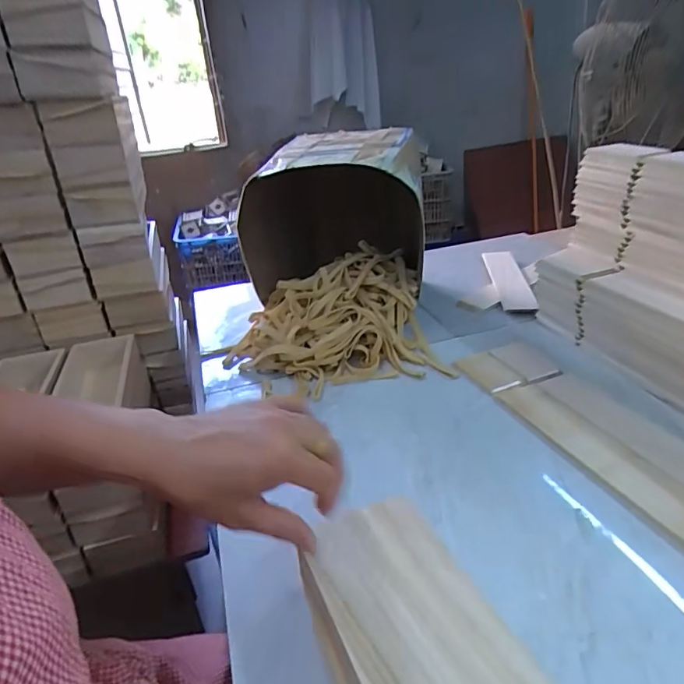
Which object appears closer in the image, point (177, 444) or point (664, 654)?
point (177, 444)

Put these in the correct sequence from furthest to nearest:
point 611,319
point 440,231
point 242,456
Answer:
point 440,231 > point 611,319 > point 242,456

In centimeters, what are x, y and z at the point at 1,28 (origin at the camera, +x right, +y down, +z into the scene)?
(-44.4, -41.0, 64.1)

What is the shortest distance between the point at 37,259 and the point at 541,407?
2.568ft

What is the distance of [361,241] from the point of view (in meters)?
0.815

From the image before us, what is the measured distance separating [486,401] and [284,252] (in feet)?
1.348

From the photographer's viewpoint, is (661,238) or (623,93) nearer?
(661,238)

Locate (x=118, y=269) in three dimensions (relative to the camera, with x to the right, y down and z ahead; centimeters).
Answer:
(-37.8, -12.2, 83.3)

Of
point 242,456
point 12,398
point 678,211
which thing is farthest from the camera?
point 678,211

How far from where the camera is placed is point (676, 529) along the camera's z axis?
43.5cm

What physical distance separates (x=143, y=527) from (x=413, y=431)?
0.416 meters

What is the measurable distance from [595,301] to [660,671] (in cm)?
46.8

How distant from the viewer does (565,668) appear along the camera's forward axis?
0.353 meters

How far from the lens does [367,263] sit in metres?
0.796

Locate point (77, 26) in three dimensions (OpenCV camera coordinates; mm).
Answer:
(-348, -415, 646)

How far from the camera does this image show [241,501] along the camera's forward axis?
31.4 cm

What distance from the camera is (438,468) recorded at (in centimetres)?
53.4

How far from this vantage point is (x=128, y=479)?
30.8 cm

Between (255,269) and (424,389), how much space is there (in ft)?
1.172

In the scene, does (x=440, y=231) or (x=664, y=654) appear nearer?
(x=664, y=654)

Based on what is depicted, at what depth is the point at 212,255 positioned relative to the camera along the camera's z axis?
2.030m

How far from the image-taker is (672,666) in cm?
34.7

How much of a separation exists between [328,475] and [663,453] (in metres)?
0.392
